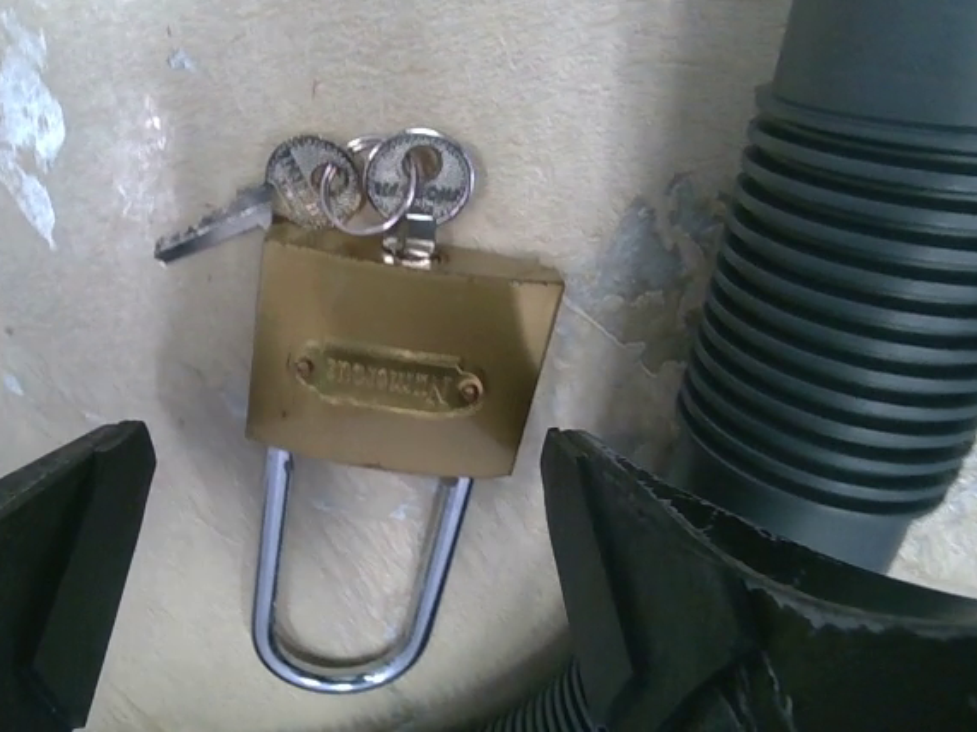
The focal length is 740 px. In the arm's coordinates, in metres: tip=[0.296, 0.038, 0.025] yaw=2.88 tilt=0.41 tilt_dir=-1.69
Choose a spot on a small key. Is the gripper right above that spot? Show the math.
Small key: pixel (284, 197)
Spot straight below the gripper: (346, 440)
Gap right in the picture ≈ -0.013 m
Gap up in the picture ≈ 0.046 m
Picture right, in the arm's axes = (cos(yaw), sin(yaw)) = (cos(2.88), sin(2.88)) = (-0.966, 0.259)
Picture up, in the arm's axes = (-sin(yaw), cos(yaw)) = (-0.259, -0.966)
Move = gap right × picture right + gap up × picture up = -0.013 × (-0.966, 0.259) + 0.046 × (-0.259, -0.966) = (0.001, -0.048) m
New position = tip + move = (0.296, 0.038) + (0.001, -0.048) = (0.297, -0.010) m
Distance to move = √(0.001² + (-0.048)²) = 0.048 m
Lined up (within 0.02 m)? 0.048 ≥ 0.02, so no
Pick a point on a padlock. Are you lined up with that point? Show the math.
Padlock: pixel (406, 325)
Spot straight below the gripper: (346, 440)
Gap right in the picture ≈ 0.012 m
Gap up in the picture ≈ 0.026 m
Picture right, in the arm's axes = (cos(yaw), sin(yaw)) = (cos(2.88), sin(2.88)) = (-0.966, 0.259)
Picture up, in the arm's axes = (-sin(yaw), cos(yaw)) = (-0.259, -0.966)
Move = gap right × picture right + gap up × picture up = 0.012 × (-0.966, 0.259) + 0.026 × (-0.259, -0.966) = (-0.018, -0.022) m
New position = tip + move = (0.296, 0.038) + (-0.018, -0.022) = (0.278, 0.016) m
Distance to move = √((-0.018)² + (-0.022)²) = 0.028 m
Lined up (within 0.02 m)? 0.028 ≥ 0.02, so no
